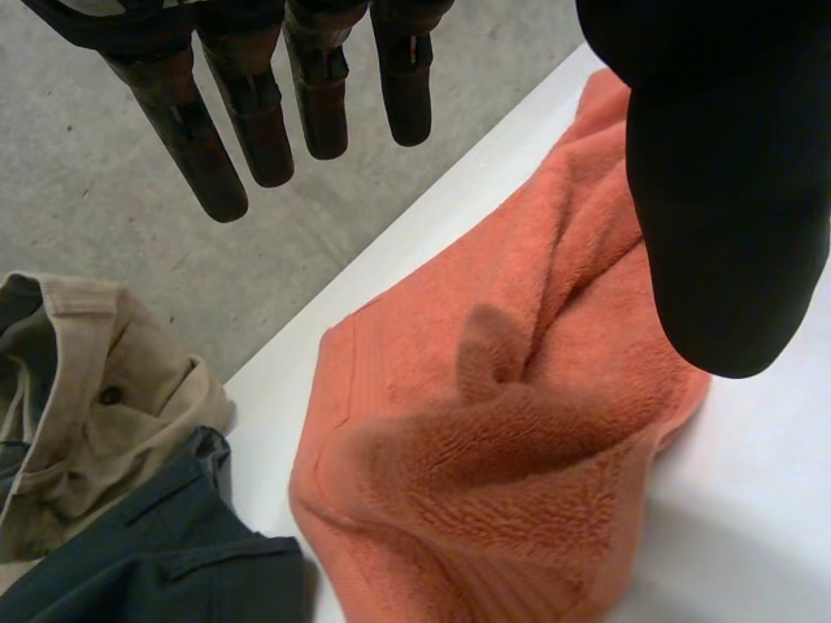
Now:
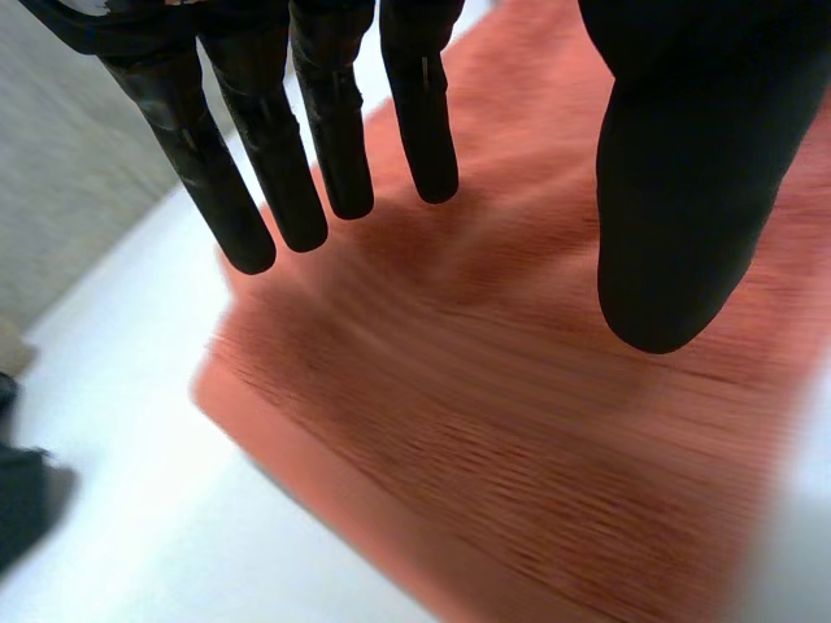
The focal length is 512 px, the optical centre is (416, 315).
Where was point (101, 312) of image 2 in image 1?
[304, 377]
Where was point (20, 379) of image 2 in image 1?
[226, 436]
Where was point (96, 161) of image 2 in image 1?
[294, 230]
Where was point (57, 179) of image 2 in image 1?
[261, 247]
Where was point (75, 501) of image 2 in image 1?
[327, 601]
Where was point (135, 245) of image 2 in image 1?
[326, 311]
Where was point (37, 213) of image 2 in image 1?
[242, 277]
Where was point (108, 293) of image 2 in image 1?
[306, 358]
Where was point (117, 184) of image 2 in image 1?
[309, 251]
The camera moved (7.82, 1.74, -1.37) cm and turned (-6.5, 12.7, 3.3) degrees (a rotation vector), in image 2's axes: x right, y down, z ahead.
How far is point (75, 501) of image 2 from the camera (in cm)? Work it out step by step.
Match in image 1: (327, 601)
Lens distortion: small
Without the rotation = (327, 601) rotated by (6.5, -12.7, -3.3) degrees = (228, 551)
Disparity in x = 228 − 75 = 153 px
Pixels from centre = 228 − 416 = -188 px
Depth = (focal length × move right − pixels from centre × move ahead) ÷ disparity = (512 × 7.82 − (-188) × (-1.37)) ÷ 153 = (4003.84 − 257.56) ÷ 153 = 3746.28 ÷ 153 = 24.5 cm
